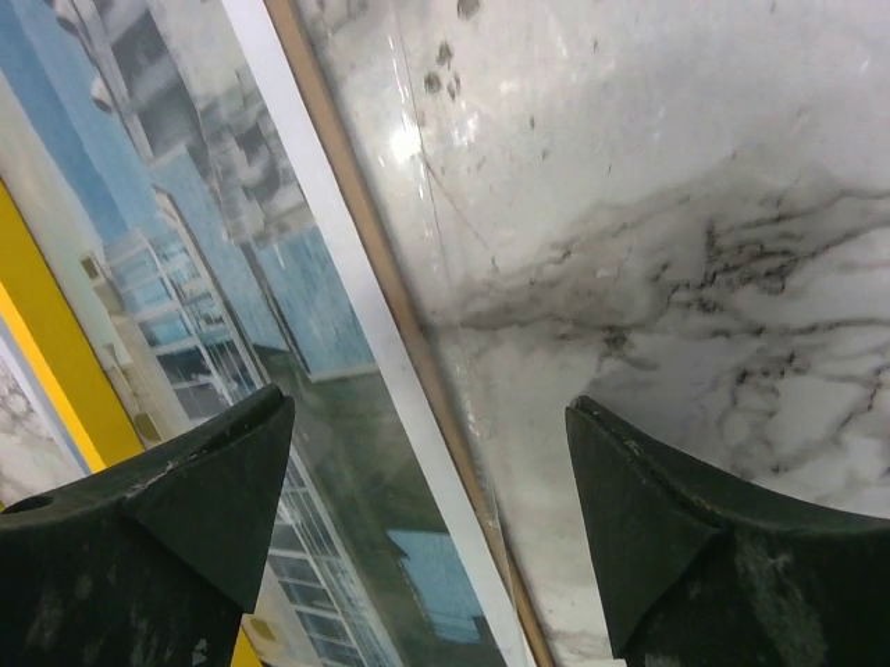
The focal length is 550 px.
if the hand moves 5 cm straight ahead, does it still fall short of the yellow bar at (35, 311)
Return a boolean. true
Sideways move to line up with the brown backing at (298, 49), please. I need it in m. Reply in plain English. The arm's lateral step to align the jaws with the brown backing at (298, 49) is 0.034 m to the left.
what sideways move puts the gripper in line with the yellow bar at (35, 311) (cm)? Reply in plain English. For the fingers to line up with the yellow bar at (35, 311), the hand should shift 18.4 cm to the left.
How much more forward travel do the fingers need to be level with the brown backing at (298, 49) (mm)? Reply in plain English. The remaining forward travel before the fingers are even with the brown backing at (298, 49) is 70 mm.
